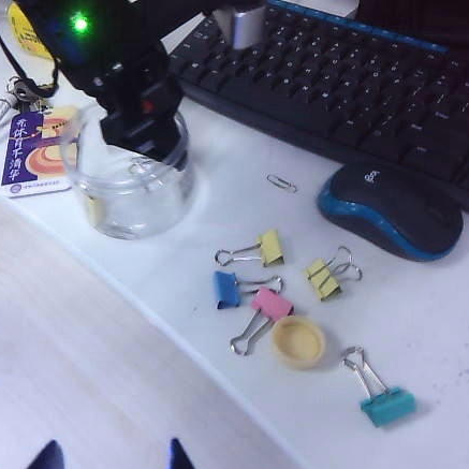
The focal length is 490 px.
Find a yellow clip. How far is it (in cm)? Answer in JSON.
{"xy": [270, 249], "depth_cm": 35.7}
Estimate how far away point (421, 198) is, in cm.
33.3
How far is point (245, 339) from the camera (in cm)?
32.6
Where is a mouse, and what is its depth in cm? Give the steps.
Pixel: (399, 211)
Opposite edges: (374, 244), (409, 174)
Size in pixels = √((409 - 374)² + (244 - 174)²) = 78 px
True size ≈ 5.4 cm
Distance from the camera = focal length · true size / size in pixels = 490 · 5.4 / 78 = 33.9 cm
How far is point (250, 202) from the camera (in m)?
0.40
